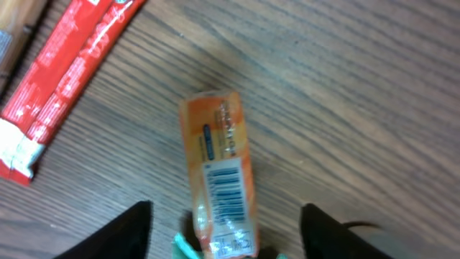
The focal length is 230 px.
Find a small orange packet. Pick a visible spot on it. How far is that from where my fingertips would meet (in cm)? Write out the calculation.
Where the fingertips would meet: pixel (227, 214), depth: about 9.5 cm
Small orange packet: pixel (216, 143), depth: about 9.6 cm
Ahead = object depth - fingertip depth = 9.6 - 9.5 = 0.1 cm
Right of the fingertips: about -0.4 cm
Down from the fingertips: about -2.9 cm
Distance = sqrt(ahead^2 + right^2 + down^2) = sqrt(0.1^2 + (-0.4)^2 + (-2.9)^2) = 2.9 cm
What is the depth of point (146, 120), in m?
0.14
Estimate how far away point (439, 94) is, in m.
0.15
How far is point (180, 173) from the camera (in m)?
0.15
